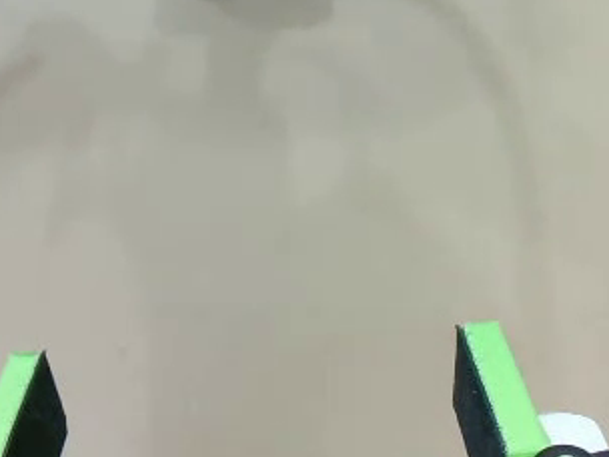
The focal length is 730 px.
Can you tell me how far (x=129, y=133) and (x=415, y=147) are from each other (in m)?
0.198

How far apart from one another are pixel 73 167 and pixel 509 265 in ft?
0.984

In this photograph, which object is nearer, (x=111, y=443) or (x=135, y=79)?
(x=111, y=443)

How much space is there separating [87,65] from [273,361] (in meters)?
0.263

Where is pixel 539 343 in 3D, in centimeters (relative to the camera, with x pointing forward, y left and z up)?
(42.9, -14.4, -7.2)

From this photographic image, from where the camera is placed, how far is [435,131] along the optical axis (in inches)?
19.19

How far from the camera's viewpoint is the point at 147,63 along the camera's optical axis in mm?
517

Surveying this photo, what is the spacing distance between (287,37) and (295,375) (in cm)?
24.7

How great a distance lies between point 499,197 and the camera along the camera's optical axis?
468mm

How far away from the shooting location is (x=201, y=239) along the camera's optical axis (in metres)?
0.463

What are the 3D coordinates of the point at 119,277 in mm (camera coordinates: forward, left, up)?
(455, 118, -33)

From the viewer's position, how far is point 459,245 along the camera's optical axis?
456 mm

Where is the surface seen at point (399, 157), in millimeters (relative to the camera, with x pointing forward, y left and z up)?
(481, -64, 47)

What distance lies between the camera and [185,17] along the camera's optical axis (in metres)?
0.532

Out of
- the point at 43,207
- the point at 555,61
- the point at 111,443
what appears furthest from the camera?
the point at 555,61

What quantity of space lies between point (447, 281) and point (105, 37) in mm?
311

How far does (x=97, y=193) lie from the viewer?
0.478 metres

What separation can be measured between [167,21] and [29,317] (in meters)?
0.245

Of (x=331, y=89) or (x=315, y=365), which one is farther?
(x=331, y=89)

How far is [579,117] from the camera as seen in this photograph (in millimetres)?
488

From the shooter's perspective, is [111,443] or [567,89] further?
[567,89]

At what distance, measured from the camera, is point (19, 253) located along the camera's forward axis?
1.517ft

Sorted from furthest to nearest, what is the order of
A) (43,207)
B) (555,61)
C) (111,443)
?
(555,61), (43,207), (111,443)
